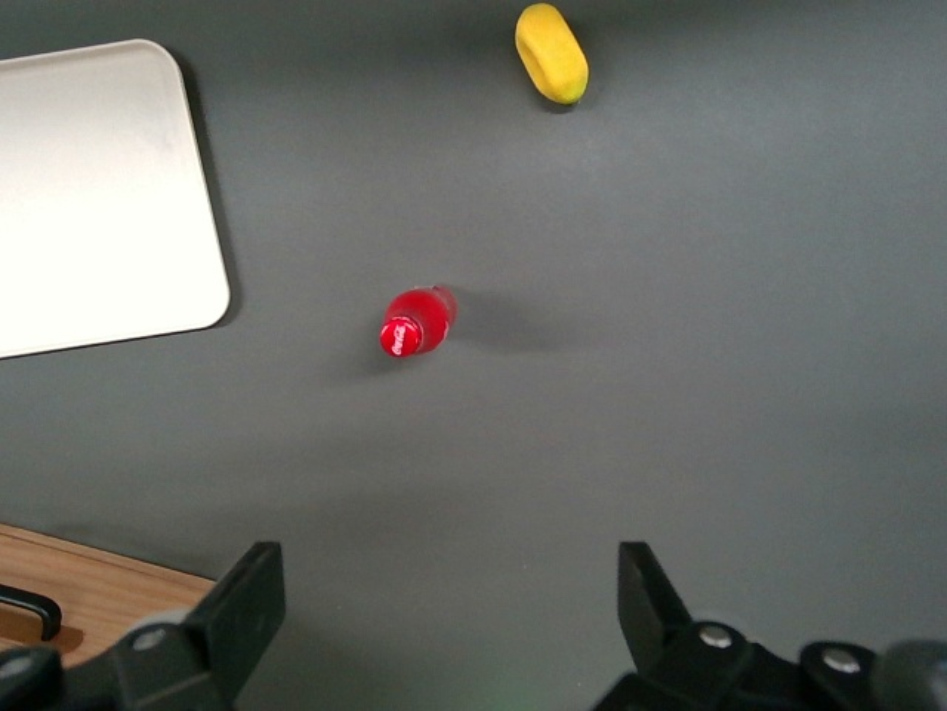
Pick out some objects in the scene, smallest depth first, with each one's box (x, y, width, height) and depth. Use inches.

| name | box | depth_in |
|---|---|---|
| red bottle | [380, 286, 77, 71] | 17.2 |
| yellow mango | [515, 3, 74, 102] | 18.9 |
| white tray | [0, 40, 229, 317] | 22.1 |
| wooden drawer | [0, 524, 213, 143] | 22.2 |

